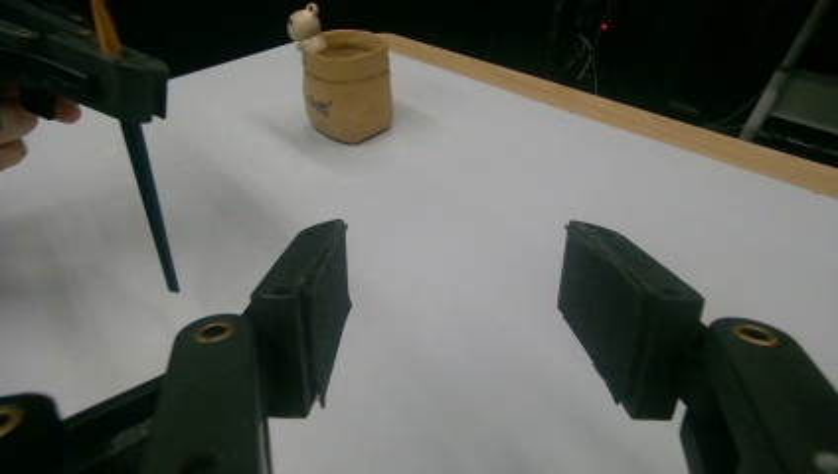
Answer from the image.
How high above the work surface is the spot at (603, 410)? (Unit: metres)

Its height is 0.000 m.

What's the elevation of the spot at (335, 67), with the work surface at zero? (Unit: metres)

It's 0.069 m up.

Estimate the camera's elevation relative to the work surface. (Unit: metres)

It's 0.192 m up.

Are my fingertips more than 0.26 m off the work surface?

no

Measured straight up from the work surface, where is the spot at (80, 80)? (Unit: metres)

Its height is 0.130 m.

